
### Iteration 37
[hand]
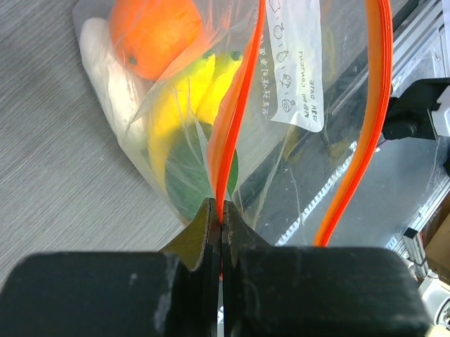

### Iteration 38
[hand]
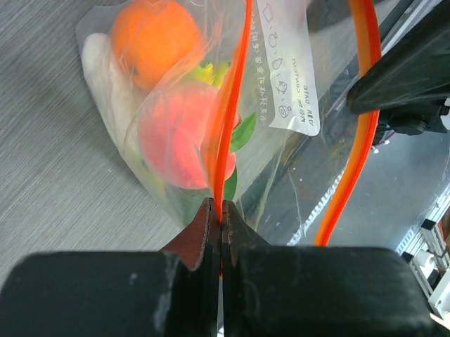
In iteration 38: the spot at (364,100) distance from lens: 12.1 centimeters
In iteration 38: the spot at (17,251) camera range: 29.4 centimeters
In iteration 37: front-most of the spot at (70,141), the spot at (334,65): the spot at (70,141)
